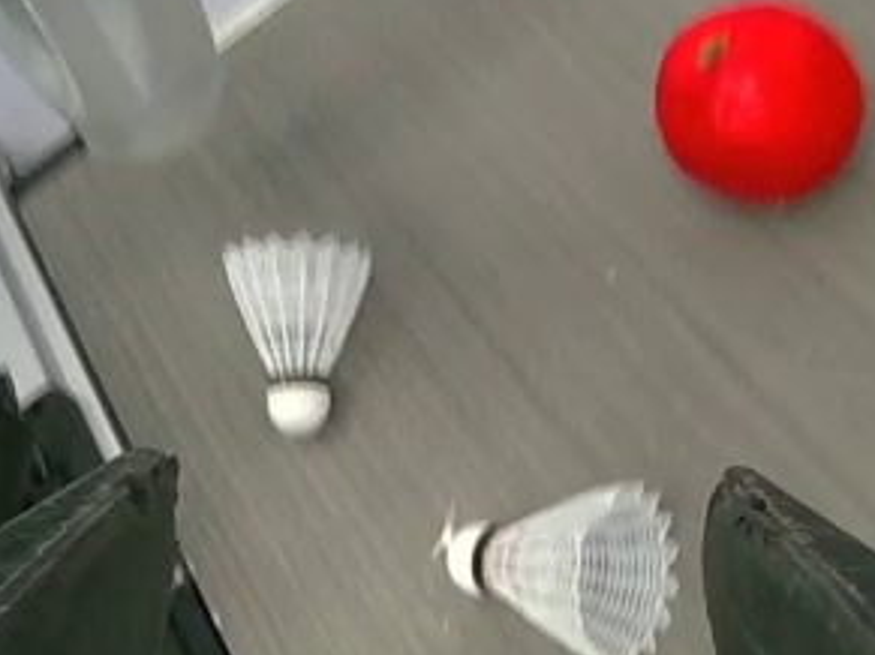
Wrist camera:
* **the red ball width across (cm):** 7.4
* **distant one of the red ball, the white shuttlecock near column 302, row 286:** white shuttlecock
